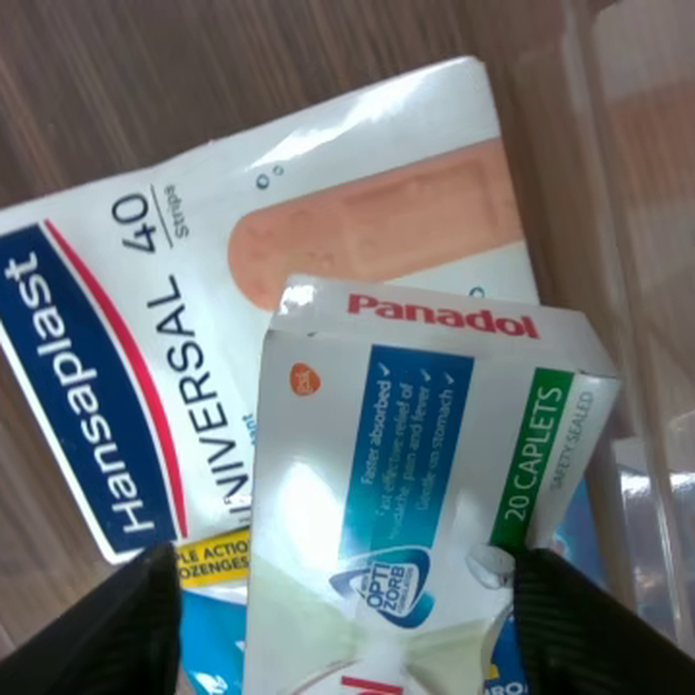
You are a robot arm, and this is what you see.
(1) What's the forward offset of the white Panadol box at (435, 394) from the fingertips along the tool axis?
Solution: 0.005 metres
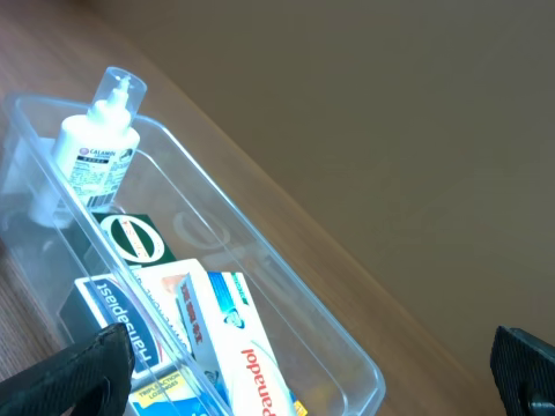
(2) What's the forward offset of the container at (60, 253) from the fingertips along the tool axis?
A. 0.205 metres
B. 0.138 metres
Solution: B. 0.138 metres
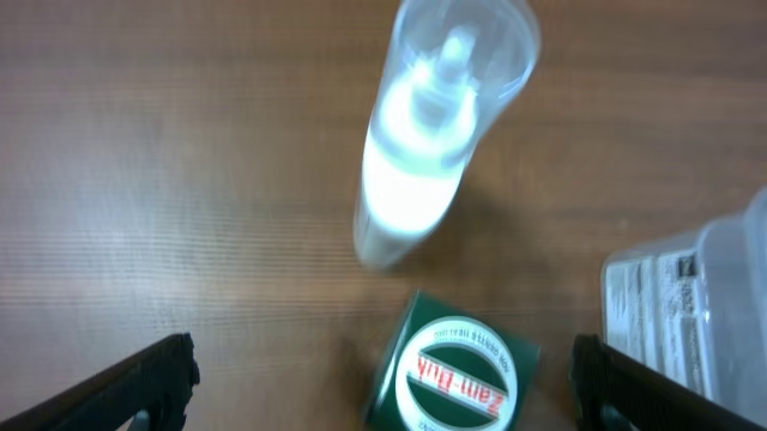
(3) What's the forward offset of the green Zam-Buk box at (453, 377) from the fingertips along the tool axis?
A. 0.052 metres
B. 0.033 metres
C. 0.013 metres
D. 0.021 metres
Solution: A. 0.052 metres
